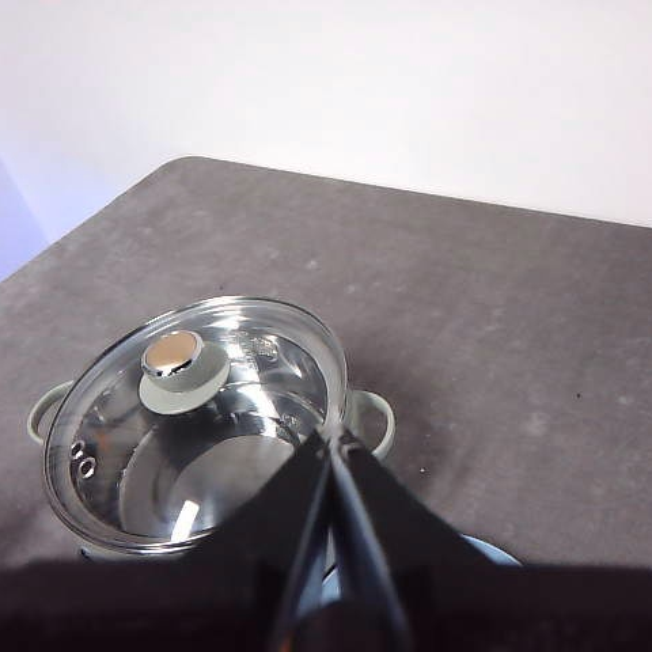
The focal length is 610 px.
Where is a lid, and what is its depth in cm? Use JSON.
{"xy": [173, 478], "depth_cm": 56.9}
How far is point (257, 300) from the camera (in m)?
0.534
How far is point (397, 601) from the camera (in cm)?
7.1
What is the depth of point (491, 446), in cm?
56.1
